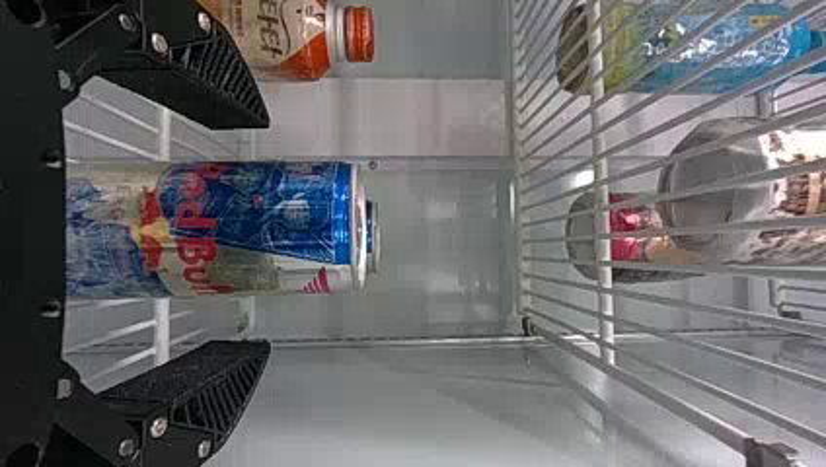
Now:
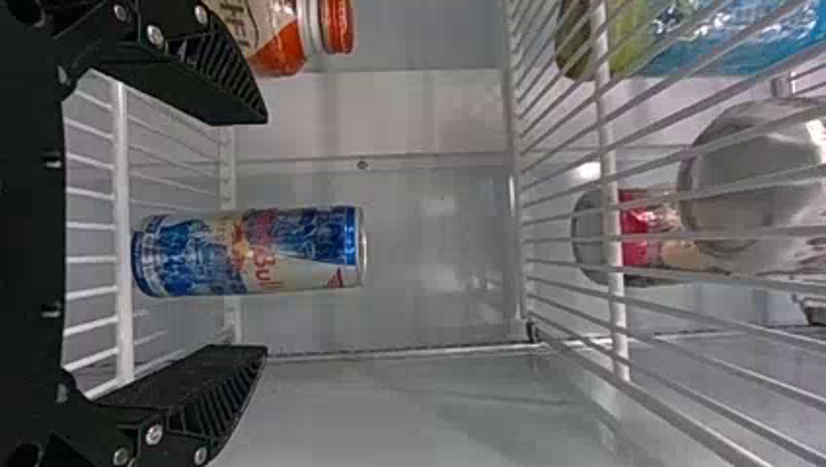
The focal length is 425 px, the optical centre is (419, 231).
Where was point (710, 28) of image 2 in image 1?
[694, 51]
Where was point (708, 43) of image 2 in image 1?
[692, 65]
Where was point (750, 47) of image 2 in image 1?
[730, 70]
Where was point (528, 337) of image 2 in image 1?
[524, 331]
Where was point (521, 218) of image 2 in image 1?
[519, 220]
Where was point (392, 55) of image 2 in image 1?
[404, 64]
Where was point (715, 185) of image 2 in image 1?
[687, 188]
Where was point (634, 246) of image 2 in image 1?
[621, 242]
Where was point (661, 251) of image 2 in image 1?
[644, 247]
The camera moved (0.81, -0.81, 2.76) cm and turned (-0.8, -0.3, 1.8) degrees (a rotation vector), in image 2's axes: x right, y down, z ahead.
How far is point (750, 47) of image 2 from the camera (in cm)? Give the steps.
Same point in image 1: (730, 70)
Lens distortion: small
With the camera's turn undone = (730, 70) rotated by (0.8, 0.3, -1.8) degrees = (730, 53)
Disparity in x = 730 - 750 = -20 px
Pixels from centre = 730 - 419 = 311 px
Depth = (focal length * move right - pixels from centre * move ahead) / disparity = (425 * 0.81 - 311 * 2.76) / (-20) = (344.25 - 858.36) / (-20) = -514.11 / (-20) = 25.7 cm
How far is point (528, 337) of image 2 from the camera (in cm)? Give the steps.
Same point in image 1: (524, 331)
Lens distortion: small
With the camera's turn undone = (524, 331) rotated by (0.8, 0.3, -1.8) degrees = (529, 322)
Disparity in y = 322 - 337 = -15 px
Pixels from centre = 322 - 231 = 91 px
Depth = (focal length * move down - pixels from centre * move ahead) / disparity = (425 * (-0.81) - 91 * 2.76) / (-15) = (-344.25 - 251.16) / (-15) = -595.41 / (-15) = 39.7 cm
